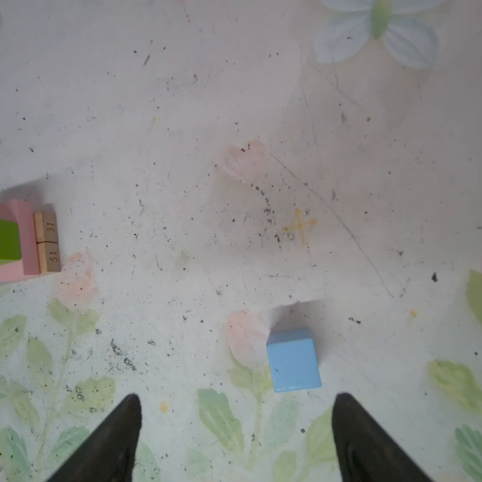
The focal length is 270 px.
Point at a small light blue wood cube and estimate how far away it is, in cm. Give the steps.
Position in the image: (293, 358)
Endpoints: (269, 364), (316, 357)
Apparent size = sqrt((316 - 269)**2 + (364 - 357)**2) = 48 px
True size ~ 3.0 cm
Distance = focal length * true size / apparent size = 270 * 3.0 / 48 = 16.9 cm
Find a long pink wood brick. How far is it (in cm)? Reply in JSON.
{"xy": [29, 251], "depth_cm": 22.4}
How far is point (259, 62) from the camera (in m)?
0.215
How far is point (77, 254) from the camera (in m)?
0.241
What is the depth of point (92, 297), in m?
0.236
